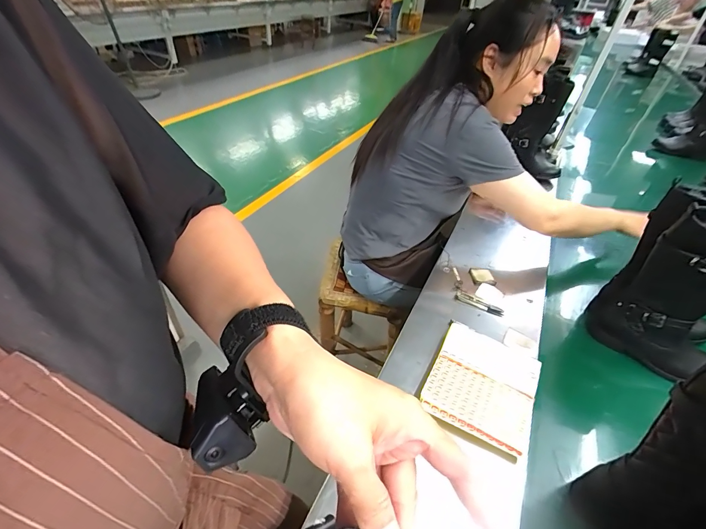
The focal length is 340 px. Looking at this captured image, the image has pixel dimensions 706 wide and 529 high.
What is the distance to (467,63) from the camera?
31.16 inches

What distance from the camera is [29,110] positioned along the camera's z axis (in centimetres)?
15.4

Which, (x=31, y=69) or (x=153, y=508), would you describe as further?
(x=153, y=508)

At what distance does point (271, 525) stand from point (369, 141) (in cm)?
84.8

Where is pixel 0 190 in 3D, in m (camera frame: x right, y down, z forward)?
(-0.138, -0.029, 0.134)

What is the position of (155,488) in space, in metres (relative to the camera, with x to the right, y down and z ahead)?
(-0.103, 0.117, 0.180)

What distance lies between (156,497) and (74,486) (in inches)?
2.44

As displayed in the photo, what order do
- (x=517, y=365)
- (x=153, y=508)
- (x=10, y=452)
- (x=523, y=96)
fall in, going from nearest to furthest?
(x=10, y=452) → (x=153, y=508) → (x=517, y=365) → (x=523, y=96)

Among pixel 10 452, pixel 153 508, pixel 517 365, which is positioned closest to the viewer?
pixel 10 452

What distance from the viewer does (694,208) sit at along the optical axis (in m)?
0.521

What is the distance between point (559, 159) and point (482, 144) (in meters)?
0.751

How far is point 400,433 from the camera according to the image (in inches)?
7.41

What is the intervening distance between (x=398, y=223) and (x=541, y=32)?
0.503 meters

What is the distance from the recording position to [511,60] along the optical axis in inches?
28.87

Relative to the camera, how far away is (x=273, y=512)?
0.459 meters

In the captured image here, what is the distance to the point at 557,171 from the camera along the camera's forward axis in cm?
119.0

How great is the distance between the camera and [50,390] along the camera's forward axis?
12.7 centimetres

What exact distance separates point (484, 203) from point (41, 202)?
41.77 inches

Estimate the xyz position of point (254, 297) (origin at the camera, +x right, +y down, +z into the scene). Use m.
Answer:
(-0.068, 0.023, 0.239)

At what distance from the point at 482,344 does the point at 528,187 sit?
379 mm

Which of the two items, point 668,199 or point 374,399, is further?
point 668,199

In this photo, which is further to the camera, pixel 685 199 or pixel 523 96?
pixel 523 96

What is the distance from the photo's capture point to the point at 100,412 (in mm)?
141
